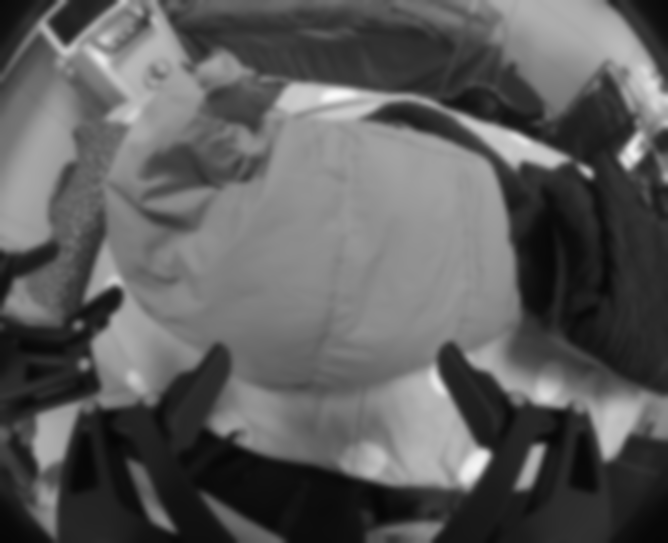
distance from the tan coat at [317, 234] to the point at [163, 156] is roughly 0.099 meters
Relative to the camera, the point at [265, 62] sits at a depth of 0.837 meters.
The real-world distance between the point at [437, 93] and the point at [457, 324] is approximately 0.852 meters.
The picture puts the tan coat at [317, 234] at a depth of 0.129 meters.
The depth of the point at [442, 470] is 0.283 meters.
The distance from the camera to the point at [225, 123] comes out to 0.119 meters.
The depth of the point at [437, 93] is 0.658 meters.
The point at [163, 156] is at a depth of 0.108 meters.
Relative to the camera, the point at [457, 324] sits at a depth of 0.159 meters.
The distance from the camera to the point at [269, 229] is 0.124 meters.
